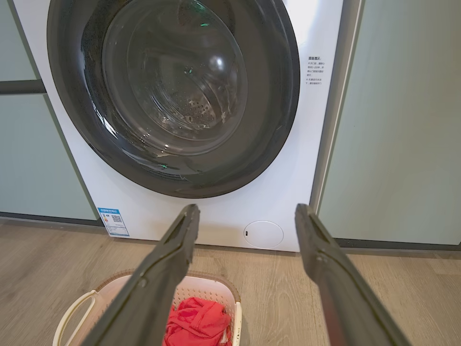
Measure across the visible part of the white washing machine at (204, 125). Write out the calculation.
Actual span ~ 60.3 cm
Edge pixels: (60, 125), (322, 125)
Span in the image = 322 - 60 = 262 px
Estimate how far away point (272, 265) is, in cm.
68.9
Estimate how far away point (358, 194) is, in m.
0.589
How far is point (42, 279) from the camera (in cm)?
65.3
